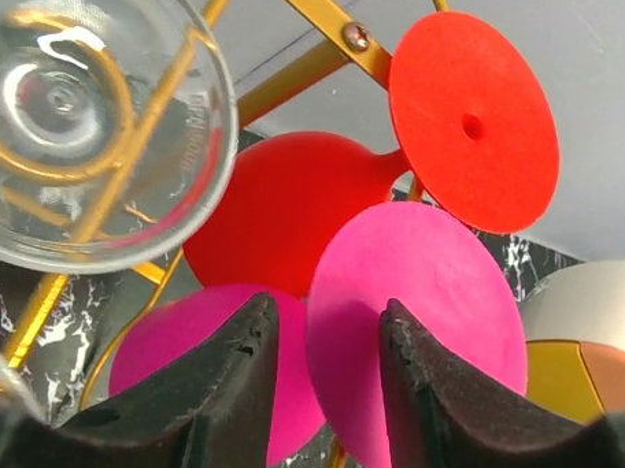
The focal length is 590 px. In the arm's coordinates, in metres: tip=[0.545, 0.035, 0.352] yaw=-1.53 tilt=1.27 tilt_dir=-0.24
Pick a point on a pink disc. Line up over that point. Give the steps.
Pink disc: pixel (407, 256)
Spot straight below the gripper: (325, 301)
Offset right in the picture ≈ 0.019 m
Offset up in the picture ≈ 0.013 m
Picture right, in the arm's axes = (cos(yaw), sin(yaw)) = (cos(-1.53), sin(-1.53)) = (0.041, -0.999)
Picture up, in the arm's axes = (-sin(yaw), cos(yaw)) = (0.999, 0.041)
Move = offset right × picture right + offset up × picture up = 0.019 × (0.041, -0.999) + 0.013 × (0.999, 0.041) = (0.014, -0.018) m
Goal = tip + move = (0.545, 0.035) + (0.014, -0.018) = (0.559, 0.017) m
Length of the move = √(0.014² + (-0.018)²) = 0.023 m
Lined up before the move (within 0.02 m)? 0.023 ≥ 0.02, so no
